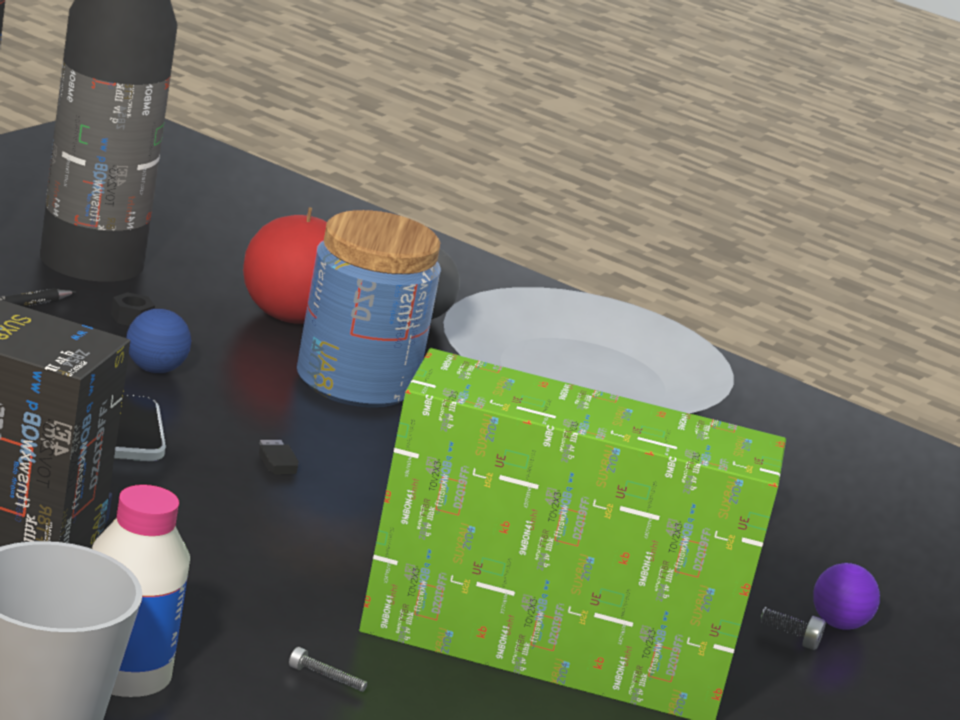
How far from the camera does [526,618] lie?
4.246ft

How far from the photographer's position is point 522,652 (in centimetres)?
130.2

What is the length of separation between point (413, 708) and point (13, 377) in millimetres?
277

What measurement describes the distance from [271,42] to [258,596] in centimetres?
328.4

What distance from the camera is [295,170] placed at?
3.901m

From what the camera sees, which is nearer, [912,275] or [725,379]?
[725,379]

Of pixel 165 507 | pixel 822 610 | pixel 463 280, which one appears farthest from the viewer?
pixel 463 280

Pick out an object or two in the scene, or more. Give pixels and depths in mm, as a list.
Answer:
- jar (369, 308): 1547 mm
- bolt (333, 673): 1260 mm

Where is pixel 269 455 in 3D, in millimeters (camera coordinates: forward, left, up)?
(1476, 132, -60)

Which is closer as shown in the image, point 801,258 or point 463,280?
point 463,280

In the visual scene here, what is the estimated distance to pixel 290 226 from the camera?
5.440 feet

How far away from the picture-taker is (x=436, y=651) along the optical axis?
4.306ft

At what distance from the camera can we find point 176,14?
4.568 metres

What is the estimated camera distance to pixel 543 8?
16.771 feet

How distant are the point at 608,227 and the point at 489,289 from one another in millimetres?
2135

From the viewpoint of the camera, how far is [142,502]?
46.96 inches

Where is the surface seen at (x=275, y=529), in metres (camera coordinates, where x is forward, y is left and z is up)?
(1.407, 0.122, -0.101)

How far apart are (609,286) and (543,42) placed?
1301 millimetres
